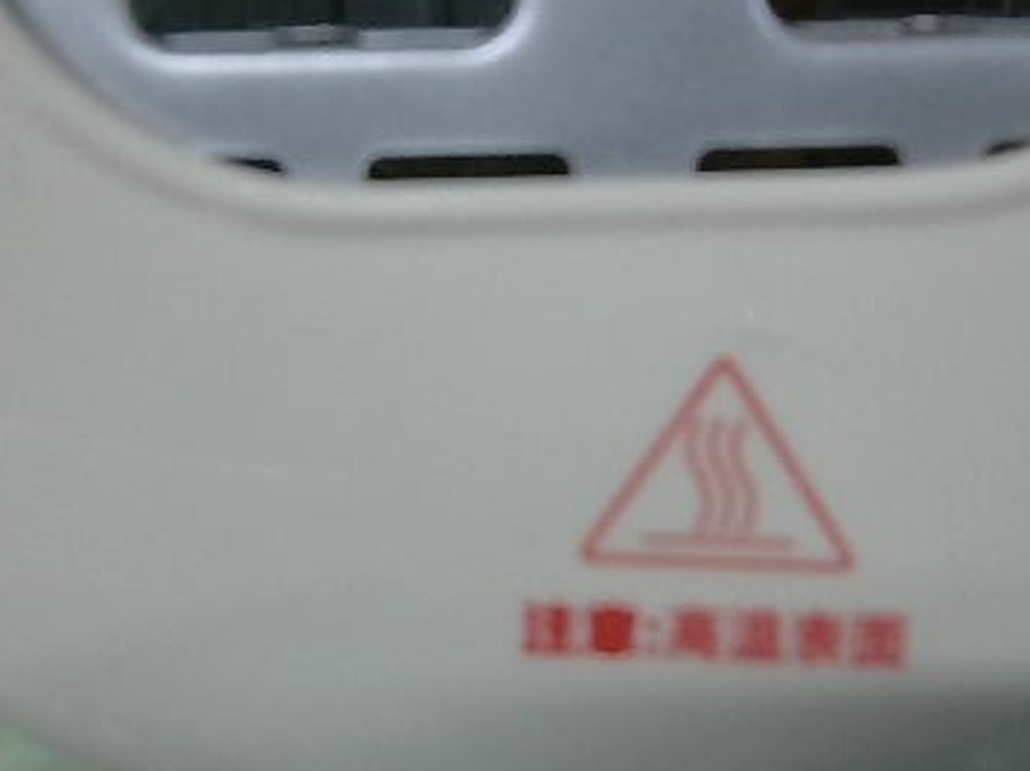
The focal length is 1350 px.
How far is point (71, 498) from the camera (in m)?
0.090
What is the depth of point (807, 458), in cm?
8.8
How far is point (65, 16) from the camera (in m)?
0.089
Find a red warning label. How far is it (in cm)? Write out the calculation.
Location: (720, 493)
Edges: (718, 569), (725, 360)
Apparent size = sqrt((725 - 718)**2 + (569 - 360)**2) = 209 px
Actual size ~ 1.4 cm
Distance = focal length * actual size / apparent size = 1350 * 1.4 / 209 = 9.0 cm
